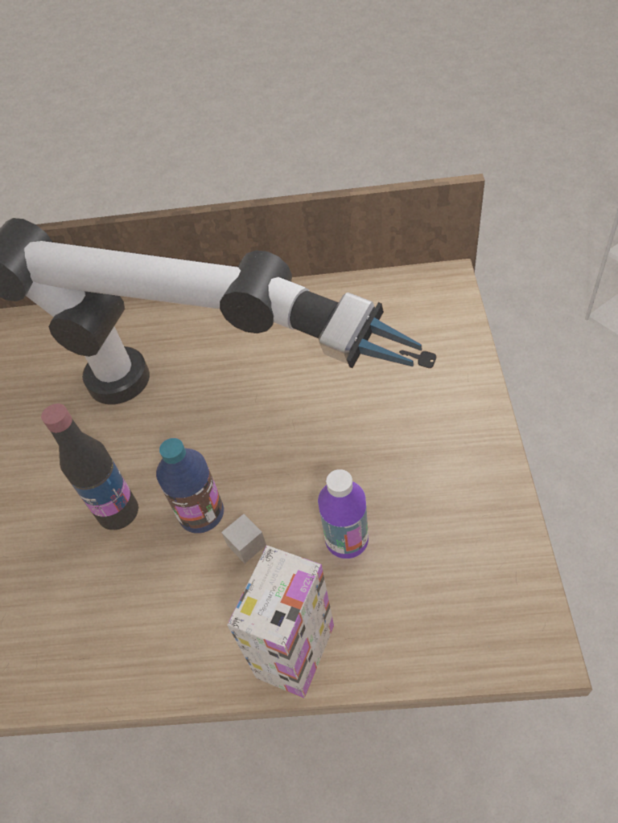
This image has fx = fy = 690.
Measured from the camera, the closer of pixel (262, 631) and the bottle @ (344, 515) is pixel (262, 631).
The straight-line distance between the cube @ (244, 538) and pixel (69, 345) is 39.6 centimetres.
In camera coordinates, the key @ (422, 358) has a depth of 87.1 centimetres.
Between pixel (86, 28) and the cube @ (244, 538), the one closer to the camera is the cube @ (244, 538).
